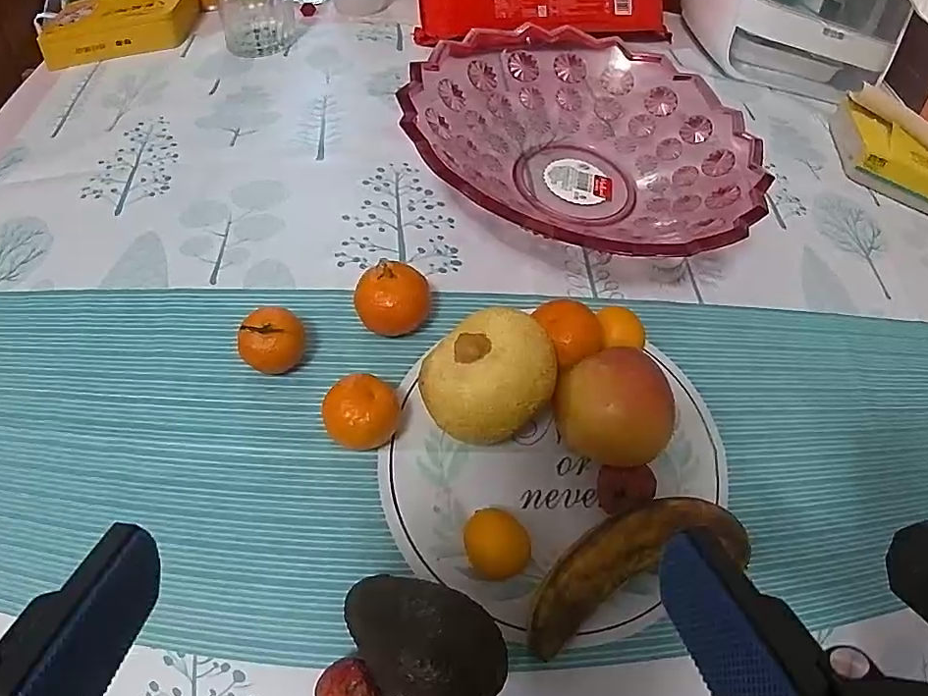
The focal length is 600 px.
**Question:** Counting objects from the left edge of the photo, would the smaller mandarin @ column 358, row 409 be counted before the white label @ column 572, row 180?
[A] yes [B] no
**Answer:** A

**Question:** If the white label @ column 572, row 180 were moved slightly rightward in the frame, would it get farther from the dark avocado @ column 430, row 645 in the image?
[A] no [B] yes
**Answer:** B

**Question:** A helper must lay a rope straight from the camera to one object. Which requires the shortest rope, the white label @ column 572, row 180 or the smaller mandarin @ column 358, row 409?
[A] the white label [B] the smaller mandarin
**Answer:** B

**Question:** If you crop this photo a little at a time from the bottom edge, which of the smaller mandarin @ column 358, row 409 or the dark avocado @ column 430, row 645 gets cut off first?
[A] the dark avocado [B] the smaller mandarin
**Answer:** A

